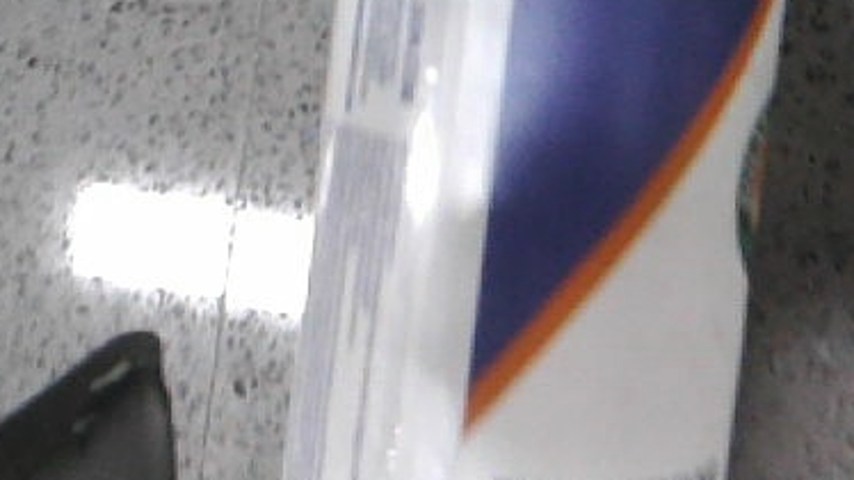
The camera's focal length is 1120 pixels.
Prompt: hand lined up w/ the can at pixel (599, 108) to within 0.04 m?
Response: Yes.

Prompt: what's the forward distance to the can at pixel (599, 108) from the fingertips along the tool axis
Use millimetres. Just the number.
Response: 49

